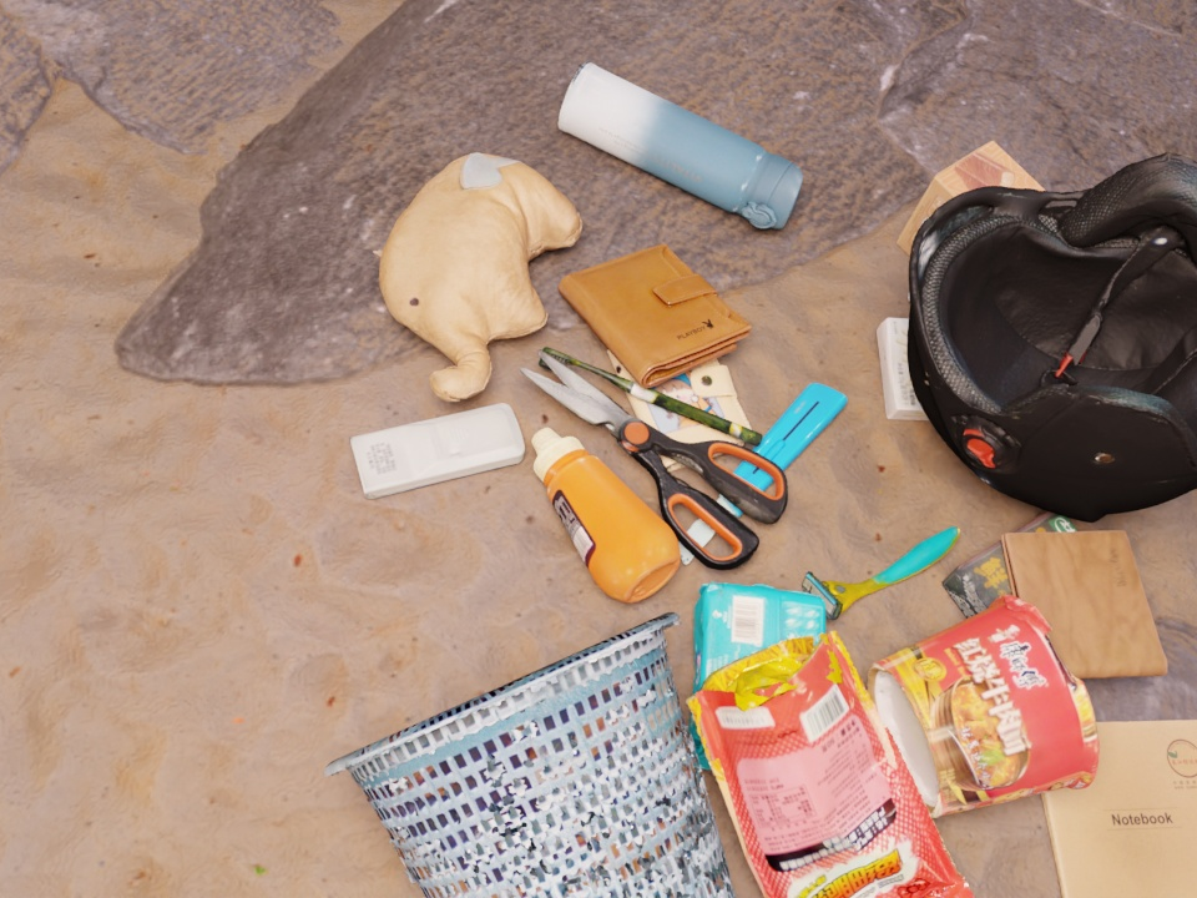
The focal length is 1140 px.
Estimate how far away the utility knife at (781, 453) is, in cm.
89.9
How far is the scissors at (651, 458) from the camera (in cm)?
87.5
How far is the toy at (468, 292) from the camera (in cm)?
89.6
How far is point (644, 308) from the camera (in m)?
0.91
